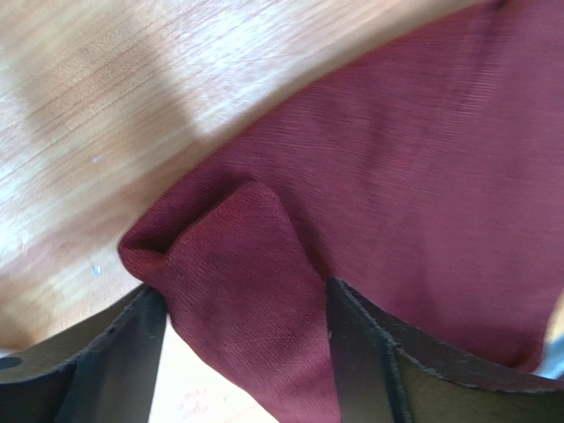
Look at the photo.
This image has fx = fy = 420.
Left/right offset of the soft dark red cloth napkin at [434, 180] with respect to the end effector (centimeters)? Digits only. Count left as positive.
-8.3
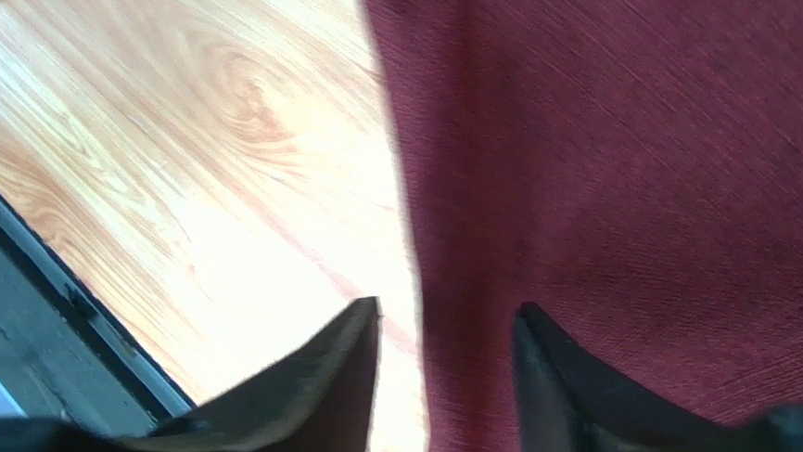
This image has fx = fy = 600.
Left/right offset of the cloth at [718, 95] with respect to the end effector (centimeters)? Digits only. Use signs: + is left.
-6.1
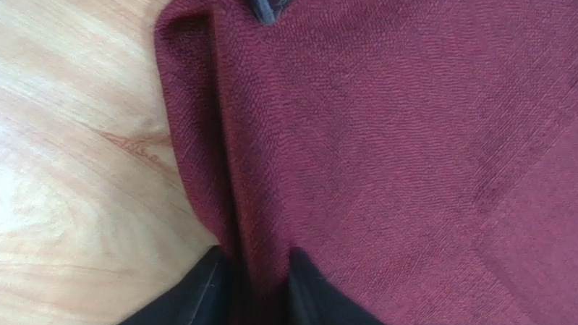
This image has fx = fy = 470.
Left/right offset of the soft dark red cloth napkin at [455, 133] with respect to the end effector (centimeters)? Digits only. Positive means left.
-7.4
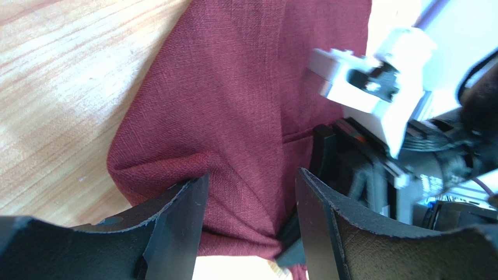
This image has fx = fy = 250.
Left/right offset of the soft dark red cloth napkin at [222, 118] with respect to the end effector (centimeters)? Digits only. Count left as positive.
1.9
